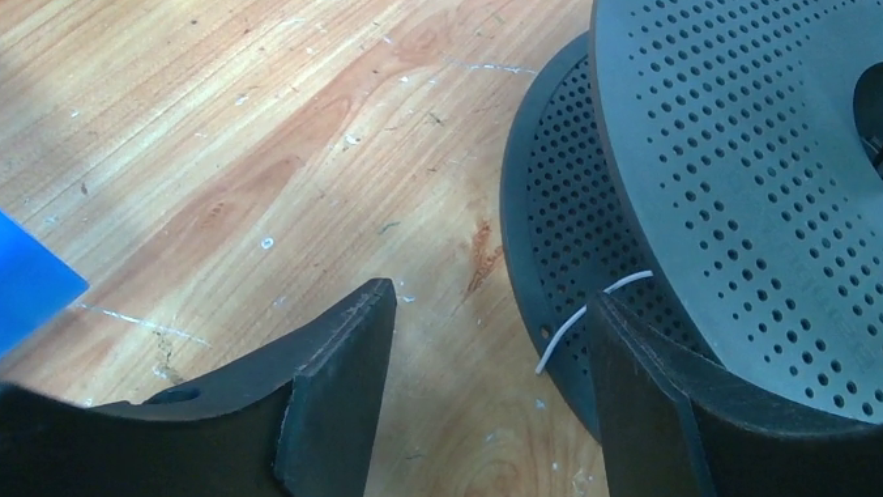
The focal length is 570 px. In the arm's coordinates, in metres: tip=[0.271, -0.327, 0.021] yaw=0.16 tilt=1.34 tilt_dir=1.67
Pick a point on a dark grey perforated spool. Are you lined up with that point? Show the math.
Dark grey perforated spool: pixel (867, 315)
Where the gripper would land if it went straight down: (478, 313)
Offset right in the picture ≈ 0.066 m
Offset up in the picture ≈ -0.014 m
Picture right, in the arm's axes = (cos(yaw), sin(yaw)) = (cos(0.16), sin(0.16)) = (0.987, 0.159)
Picture up, in the arm's axes = (-sin(yaw), cos(yaw)) = (-0.159, 0.987)
Move = offset right · picture right + offset up · picture up = 0.066 · (0.987, 0.159) + (-0.014) · (-0.159, 0.987) = (0.067, -0.003) m
Goal = tip + move = (0.271, -0.327) + (0.067, -0.003) = (0.338, -0.330) m
Distance to move = √(0.067² + (-0.003)²) = 0.067 m
Lined up (within 0.02 m)? 0.067 ≥ 0.02, so no
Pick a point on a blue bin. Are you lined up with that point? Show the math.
Blue bin: pixel (3, 285)
Where the gripper would land if it went straight down: (478, 313)
Offset right in the picture ≈ -0.090 m
Offset up in the picture ≈ -0.019 m (measured in the arm's xy plane; from this camera angle, the point appears above the landing spot)
Picture right, in the arm's axes = (cos(yaw), sin(yaw)) = (cos(0.16), sin(0.16)) = (0.987, 0.159)
Picture up, in the arm's axes = (-sin(yaw), cos(yaw)) = (-0.159, 0.987)
Move = offset right · picture right + offset up · picture up = -0.090 · (0.987, 0.159) + (-0.019) · (-0.159, 0.987) = (-0.086, -0.033) m
Goal = tip + move = (0.271, -0.327) + (-0.086, -0.033) = (0.185, -0.360) m
Distance to move = √((-0.086)² + (-0.033)²) = 0.092 m
Lined up (within 0.02 m)? 0.092 ≥ 0.02, so no
